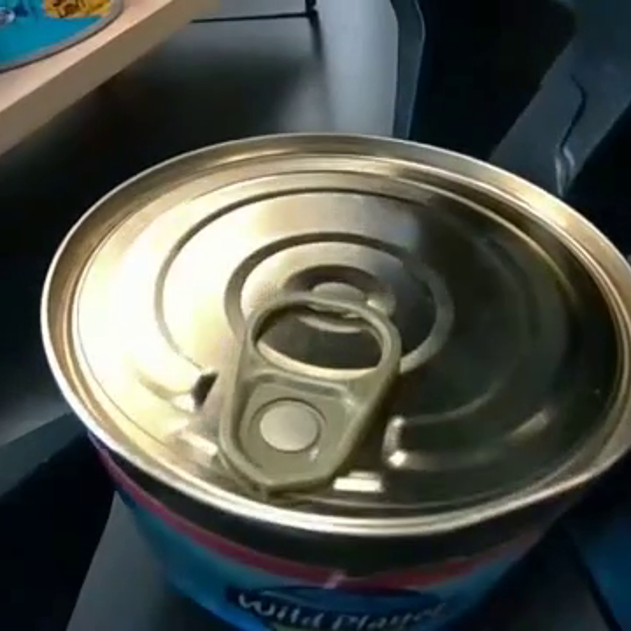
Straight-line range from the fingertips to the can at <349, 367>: 4 cm.
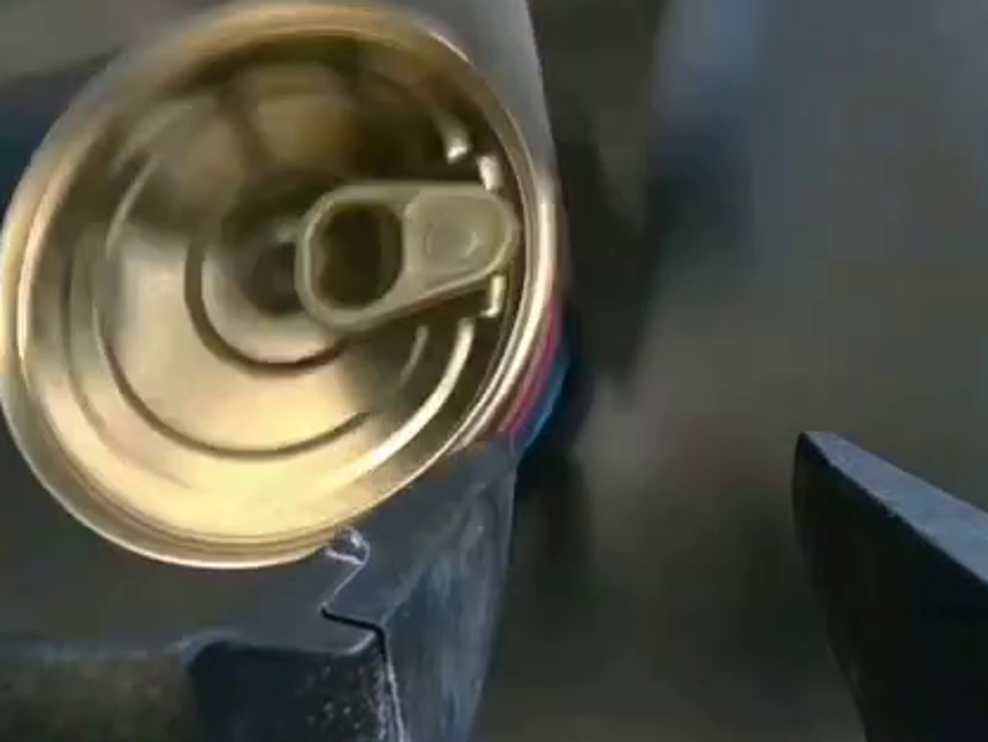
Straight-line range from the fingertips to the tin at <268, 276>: 8 cm.
